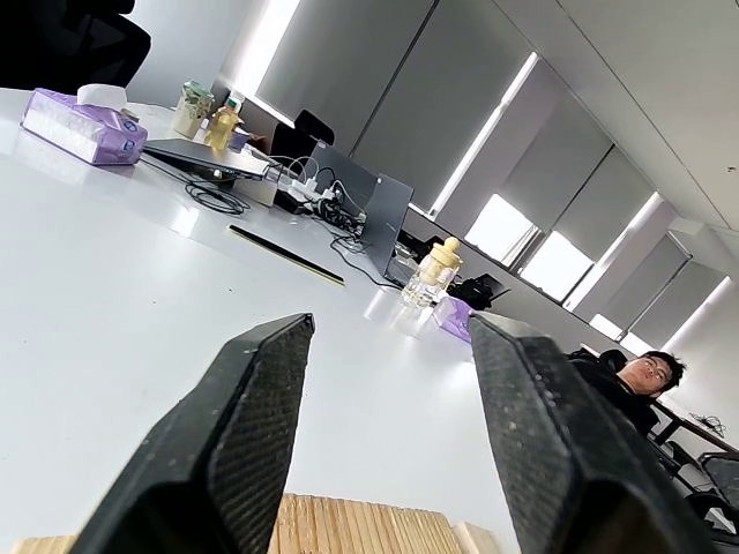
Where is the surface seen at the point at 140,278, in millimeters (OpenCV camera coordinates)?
(-220, -19, 319)

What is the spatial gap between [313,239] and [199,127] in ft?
1.77

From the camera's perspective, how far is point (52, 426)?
0.17 metres

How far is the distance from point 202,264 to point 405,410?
0.29m

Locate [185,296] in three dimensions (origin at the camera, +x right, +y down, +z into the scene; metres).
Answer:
(-0.189, -0.004, 0.335)

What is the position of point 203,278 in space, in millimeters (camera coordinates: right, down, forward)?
(-196, -23, 383)

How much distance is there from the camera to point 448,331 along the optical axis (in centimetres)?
80.5

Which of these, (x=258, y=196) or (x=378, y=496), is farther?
(x=258, y=196)

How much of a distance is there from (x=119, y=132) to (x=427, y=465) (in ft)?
1.96

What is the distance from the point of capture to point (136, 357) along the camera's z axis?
0.785 feet

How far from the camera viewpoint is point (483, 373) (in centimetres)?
8.8

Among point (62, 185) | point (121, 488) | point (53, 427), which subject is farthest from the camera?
point (62, 185)

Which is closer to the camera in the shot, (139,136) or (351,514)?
(351,514)

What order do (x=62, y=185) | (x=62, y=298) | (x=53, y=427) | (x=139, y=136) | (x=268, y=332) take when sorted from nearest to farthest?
(x=268, y=332)
(x=53, y=427)
(x=62, y=298)
(x=62, y=185)
(x=139, y=136)

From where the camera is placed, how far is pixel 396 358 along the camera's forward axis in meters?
0.50

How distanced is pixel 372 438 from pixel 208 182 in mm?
665

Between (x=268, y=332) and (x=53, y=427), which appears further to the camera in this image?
(x=53, y=427)

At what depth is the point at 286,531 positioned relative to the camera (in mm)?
170

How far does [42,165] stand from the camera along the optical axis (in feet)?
1.30

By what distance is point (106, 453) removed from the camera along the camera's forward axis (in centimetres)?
17.7

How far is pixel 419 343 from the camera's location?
2.027 feet

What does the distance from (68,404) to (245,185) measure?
0.73 meters

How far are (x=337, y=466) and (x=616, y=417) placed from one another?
238 mm
